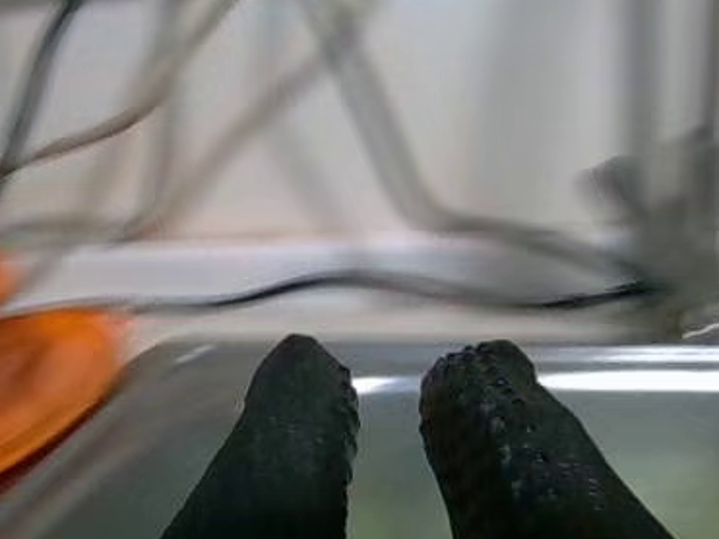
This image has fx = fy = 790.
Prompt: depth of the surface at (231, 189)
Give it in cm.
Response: 44.9

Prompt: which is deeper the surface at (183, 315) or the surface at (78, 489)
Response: surface at (183, 315)

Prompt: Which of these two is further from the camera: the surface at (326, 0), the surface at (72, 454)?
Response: surface at (326, 0)

